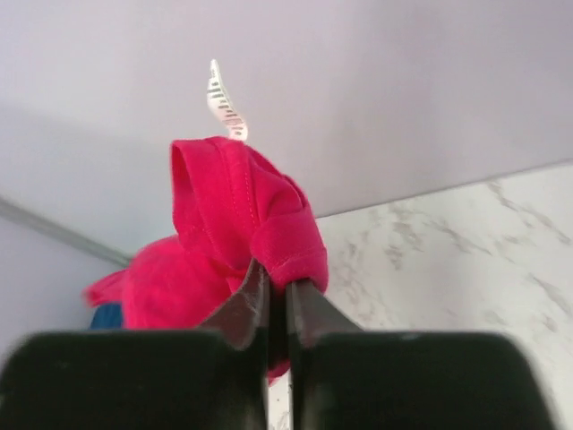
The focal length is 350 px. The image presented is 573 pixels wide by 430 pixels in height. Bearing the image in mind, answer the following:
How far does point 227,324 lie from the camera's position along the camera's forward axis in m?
0.079

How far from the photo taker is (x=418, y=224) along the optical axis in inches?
23.30

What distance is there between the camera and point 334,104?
18.70 inches

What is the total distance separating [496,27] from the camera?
0.369 m

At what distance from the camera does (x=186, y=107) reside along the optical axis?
49.6 cm

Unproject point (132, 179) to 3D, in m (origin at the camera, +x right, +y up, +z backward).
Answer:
(-0.289, 0.069, -0.662)

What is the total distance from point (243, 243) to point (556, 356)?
18.83 inches

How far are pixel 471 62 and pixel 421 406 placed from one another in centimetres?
47.2

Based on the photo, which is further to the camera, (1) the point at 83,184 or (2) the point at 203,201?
(1) the point at 83,184

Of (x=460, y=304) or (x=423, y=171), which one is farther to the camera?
(x=423, y=171)

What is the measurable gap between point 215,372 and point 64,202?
2.816ft

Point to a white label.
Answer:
[225, 102]

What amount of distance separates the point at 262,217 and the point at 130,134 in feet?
1.656

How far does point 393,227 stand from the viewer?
0.613 m

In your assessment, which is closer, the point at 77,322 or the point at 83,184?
the point at 83,184

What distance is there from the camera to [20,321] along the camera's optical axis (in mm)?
780

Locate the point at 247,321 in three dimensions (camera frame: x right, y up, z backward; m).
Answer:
(-0.009, -0.024, -0.081)

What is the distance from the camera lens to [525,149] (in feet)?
1.736
